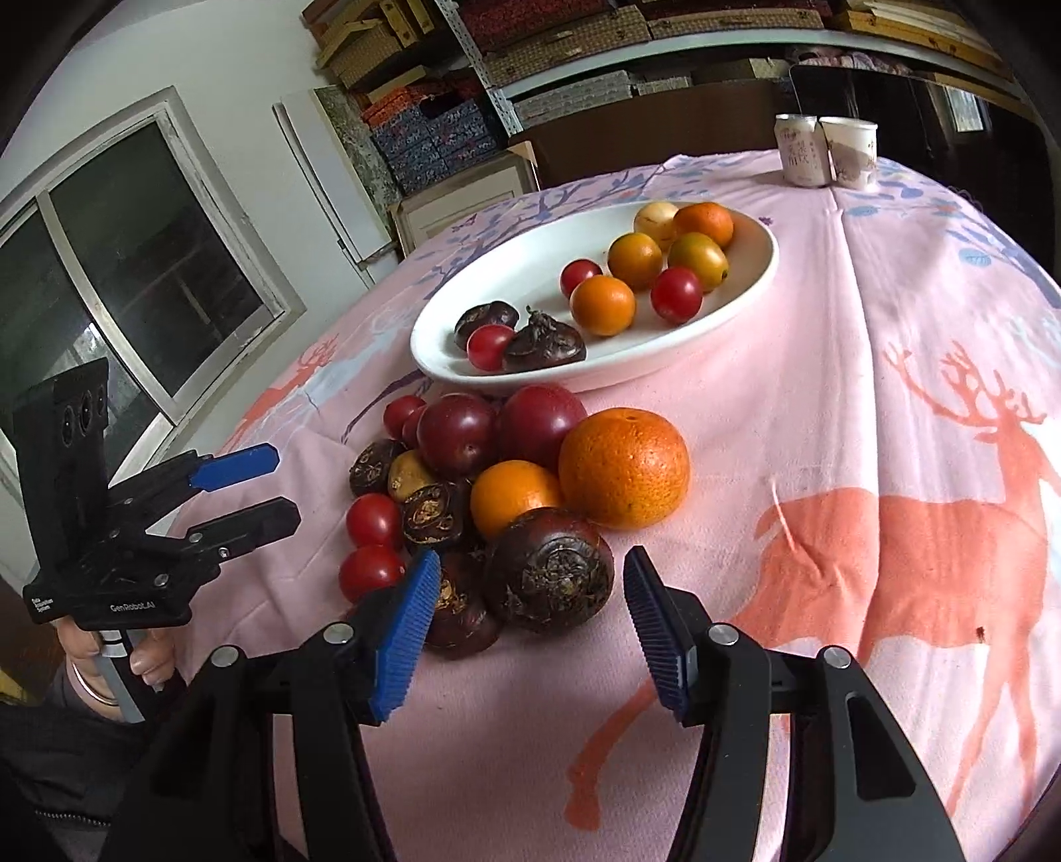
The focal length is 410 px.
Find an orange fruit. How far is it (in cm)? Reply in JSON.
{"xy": [624, 459], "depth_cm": 12.5}
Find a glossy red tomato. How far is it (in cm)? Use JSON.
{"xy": [676, 292], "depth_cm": 19.5}
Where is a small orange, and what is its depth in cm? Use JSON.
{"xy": [602, 304], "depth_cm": 20.6}
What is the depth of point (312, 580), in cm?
19.4
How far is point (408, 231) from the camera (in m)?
1.414
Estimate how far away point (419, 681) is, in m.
0.130
